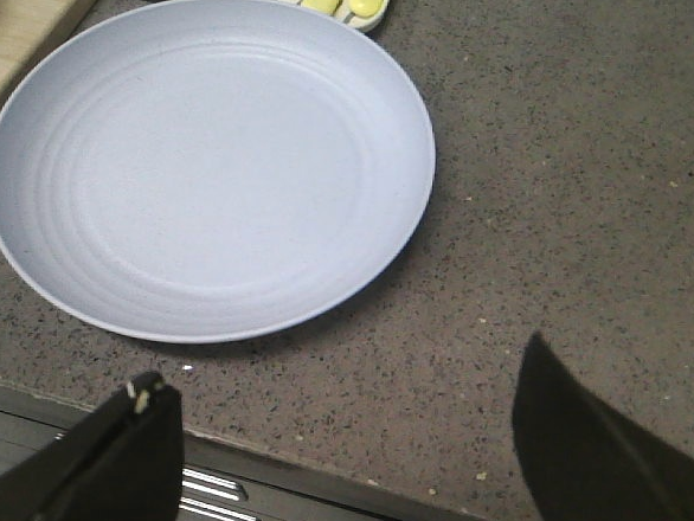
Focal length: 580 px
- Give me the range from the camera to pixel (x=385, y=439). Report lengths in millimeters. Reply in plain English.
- I'd estimate 258 mm.
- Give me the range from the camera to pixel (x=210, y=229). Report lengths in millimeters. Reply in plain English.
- I'd estimate 305 mm.
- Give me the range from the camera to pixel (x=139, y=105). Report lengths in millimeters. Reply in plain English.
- I'd estimate 343 mm.
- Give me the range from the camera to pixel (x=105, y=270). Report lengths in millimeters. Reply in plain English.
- I'd estimate 291 mm.
